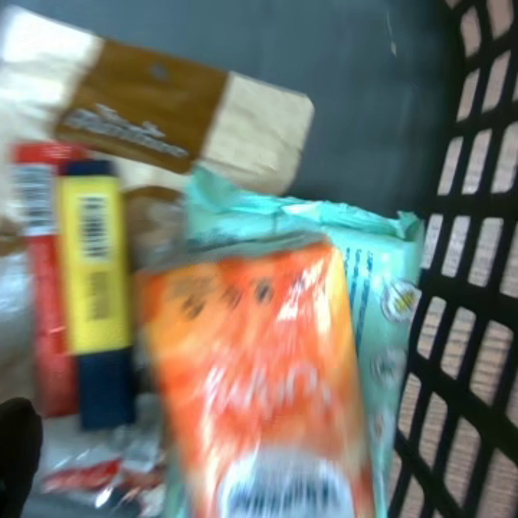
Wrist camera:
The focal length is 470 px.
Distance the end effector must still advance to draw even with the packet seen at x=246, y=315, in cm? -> 2.6
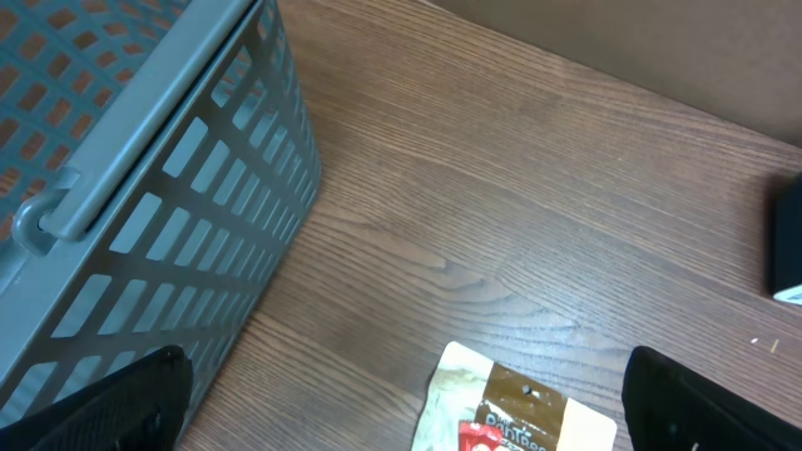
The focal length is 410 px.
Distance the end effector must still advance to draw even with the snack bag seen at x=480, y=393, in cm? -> 18.0
